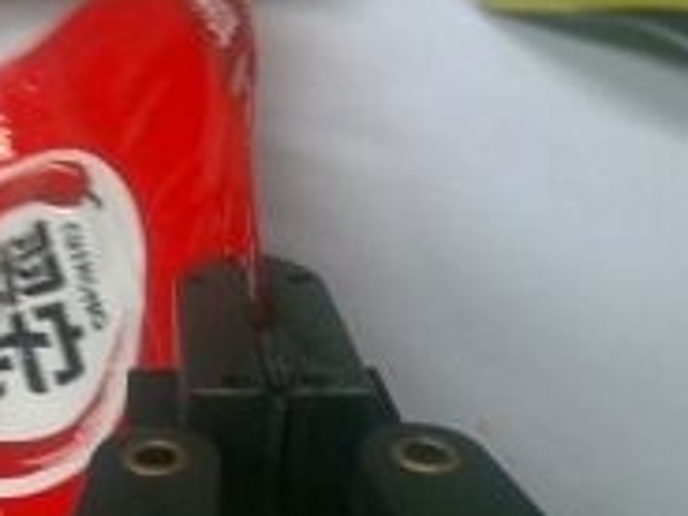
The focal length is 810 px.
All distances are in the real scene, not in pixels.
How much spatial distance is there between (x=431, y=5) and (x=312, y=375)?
13.1 centimetres

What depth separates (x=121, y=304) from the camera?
5.70 inches

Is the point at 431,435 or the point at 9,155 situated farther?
the point at 9,155

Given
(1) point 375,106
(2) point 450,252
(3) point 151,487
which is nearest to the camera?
(3) point 151,487

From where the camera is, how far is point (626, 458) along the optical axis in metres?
0.128

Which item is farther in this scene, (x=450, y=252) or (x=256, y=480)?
(x=450, y=252)

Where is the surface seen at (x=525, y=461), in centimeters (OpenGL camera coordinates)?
(2.6, -3.1, -13.0)

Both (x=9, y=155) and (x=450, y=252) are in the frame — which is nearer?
(x=450, y=252)

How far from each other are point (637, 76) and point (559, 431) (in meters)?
0.075

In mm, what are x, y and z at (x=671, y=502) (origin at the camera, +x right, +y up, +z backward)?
(44, -34, -124)

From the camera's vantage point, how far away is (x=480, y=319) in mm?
145

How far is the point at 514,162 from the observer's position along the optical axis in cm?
16.2

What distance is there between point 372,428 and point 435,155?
0.094m

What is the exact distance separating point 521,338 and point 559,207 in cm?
2.7

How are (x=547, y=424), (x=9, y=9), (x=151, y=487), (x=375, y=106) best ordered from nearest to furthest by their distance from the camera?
1. (x=151, y=487)
2. (x=547, y=424)
3. (x=375, y=106)
4. (x=9, y=9)

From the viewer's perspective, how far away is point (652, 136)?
16.1 cm

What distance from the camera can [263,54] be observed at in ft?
0.632

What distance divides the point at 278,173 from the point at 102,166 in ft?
0.122

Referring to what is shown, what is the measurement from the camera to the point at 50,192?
0.551 feet

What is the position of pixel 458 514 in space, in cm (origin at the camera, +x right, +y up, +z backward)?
(0.9, -2.0, -6.6)

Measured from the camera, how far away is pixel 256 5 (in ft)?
0.668

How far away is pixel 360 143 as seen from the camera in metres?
0.171

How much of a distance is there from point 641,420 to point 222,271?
0.223 ft
